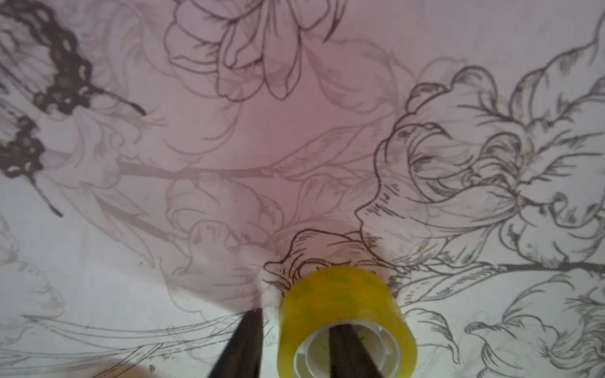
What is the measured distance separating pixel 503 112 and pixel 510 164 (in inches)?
0.64

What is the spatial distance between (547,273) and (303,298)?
3.63 inches

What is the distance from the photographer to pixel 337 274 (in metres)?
0.090

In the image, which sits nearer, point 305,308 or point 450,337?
point 305,308

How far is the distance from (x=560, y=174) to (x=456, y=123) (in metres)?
0.041

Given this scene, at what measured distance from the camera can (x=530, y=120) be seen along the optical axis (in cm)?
7.8

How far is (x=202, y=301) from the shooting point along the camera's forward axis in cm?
9.5

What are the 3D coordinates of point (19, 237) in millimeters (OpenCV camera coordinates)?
(-95, 15, 82)

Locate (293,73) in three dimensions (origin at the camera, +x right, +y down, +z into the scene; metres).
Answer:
(-0.003, -0.031, 0.071)

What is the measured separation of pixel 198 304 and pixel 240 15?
0.091m

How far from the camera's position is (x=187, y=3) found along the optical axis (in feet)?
0.209

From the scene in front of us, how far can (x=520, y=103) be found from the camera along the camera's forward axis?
0.251 feet

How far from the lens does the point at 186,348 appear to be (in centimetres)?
10.2

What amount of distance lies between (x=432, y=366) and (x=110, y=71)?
0.155m

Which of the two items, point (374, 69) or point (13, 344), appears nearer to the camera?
point (374, 69)

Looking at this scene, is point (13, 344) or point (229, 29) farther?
point (13, 344)

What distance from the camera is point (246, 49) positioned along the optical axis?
0.068 metres

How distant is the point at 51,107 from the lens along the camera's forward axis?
70 mm

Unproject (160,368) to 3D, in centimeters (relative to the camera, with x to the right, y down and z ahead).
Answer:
(-5.9, 6.9, 10.5)

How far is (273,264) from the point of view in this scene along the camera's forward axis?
0.091 metres

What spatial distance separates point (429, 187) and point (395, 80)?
3.4 cm
